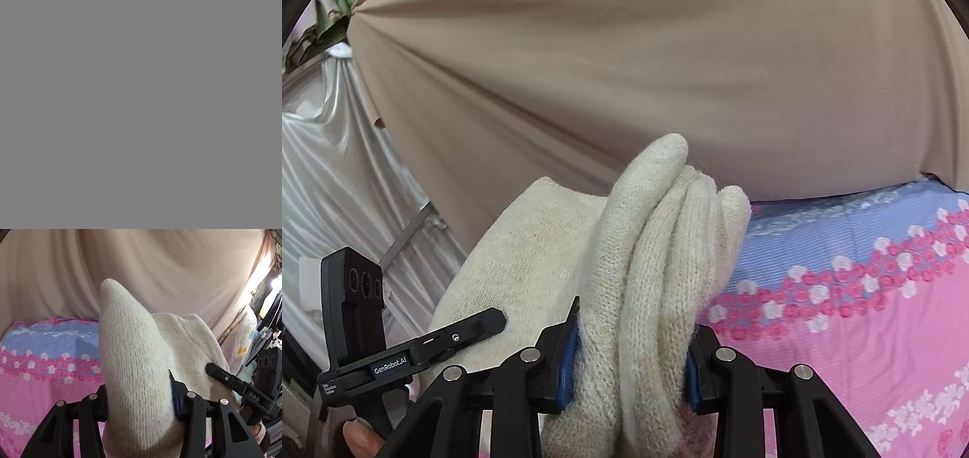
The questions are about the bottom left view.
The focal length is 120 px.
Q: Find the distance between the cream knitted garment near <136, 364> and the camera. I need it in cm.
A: 7.6 cm
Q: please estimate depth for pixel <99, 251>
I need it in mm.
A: 279 mm
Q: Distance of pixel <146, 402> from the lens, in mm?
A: 66 mm
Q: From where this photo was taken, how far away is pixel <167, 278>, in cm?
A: 38.5 cm
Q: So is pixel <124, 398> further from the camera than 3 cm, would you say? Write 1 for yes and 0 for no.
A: 1
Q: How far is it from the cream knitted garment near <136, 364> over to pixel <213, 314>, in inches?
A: 28.1 in
